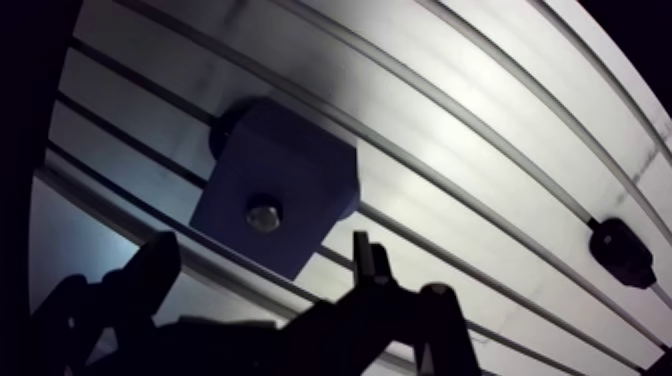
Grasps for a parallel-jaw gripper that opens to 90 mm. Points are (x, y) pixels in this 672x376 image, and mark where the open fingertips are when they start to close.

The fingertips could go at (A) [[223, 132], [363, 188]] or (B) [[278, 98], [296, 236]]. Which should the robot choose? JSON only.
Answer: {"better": "A", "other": "finger_hits_object"}

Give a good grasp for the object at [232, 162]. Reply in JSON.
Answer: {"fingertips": [[210, 156], [337, 227]]}

